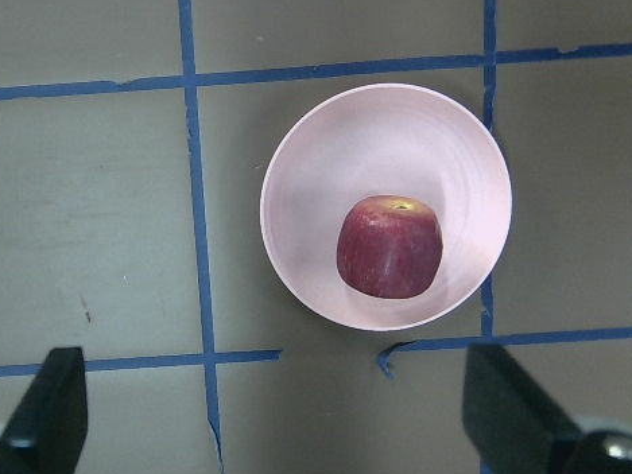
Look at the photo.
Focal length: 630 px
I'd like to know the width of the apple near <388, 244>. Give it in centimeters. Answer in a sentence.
The width of the apple near <388, 244> is 7.5 centimeters.
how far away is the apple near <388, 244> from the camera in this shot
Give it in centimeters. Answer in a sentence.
From where the picture was taken, the apple near <388, 244> is about 44.6 centimeters away.
